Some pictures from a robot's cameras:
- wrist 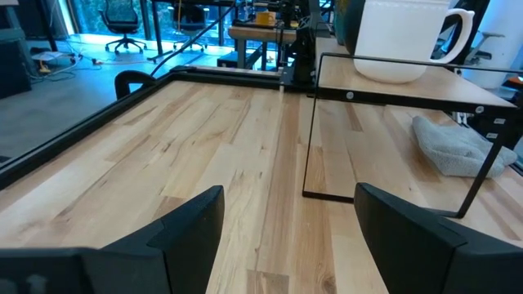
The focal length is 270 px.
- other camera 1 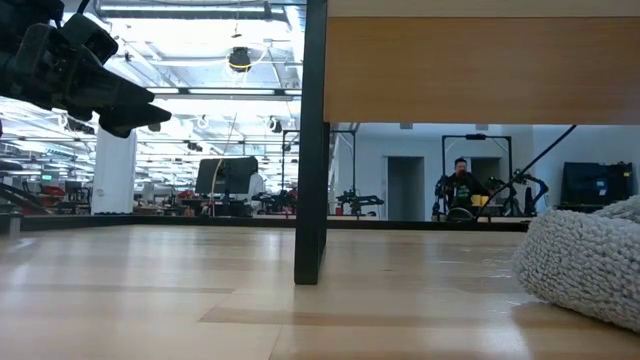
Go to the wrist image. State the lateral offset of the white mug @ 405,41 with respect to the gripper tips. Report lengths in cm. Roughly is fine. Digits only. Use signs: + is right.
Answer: 14
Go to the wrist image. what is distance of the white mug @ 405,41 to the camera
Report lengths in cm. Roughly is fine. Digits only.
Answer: 29
